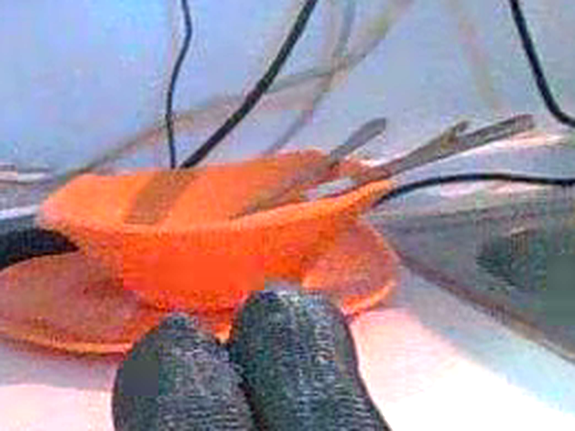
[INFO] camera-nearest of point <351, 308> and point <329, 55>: Point <351, 308>
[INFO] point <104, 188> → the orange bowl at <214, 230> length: 159mm
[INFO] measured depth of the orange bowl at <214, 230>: 393mm
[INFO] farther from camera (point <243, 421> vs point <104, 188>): Point <104, 188>
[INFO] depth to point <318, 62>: 652mm
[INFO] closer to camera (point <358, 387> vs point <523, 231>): Point <358, 387>
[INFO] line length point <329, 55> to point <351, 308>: 265mm
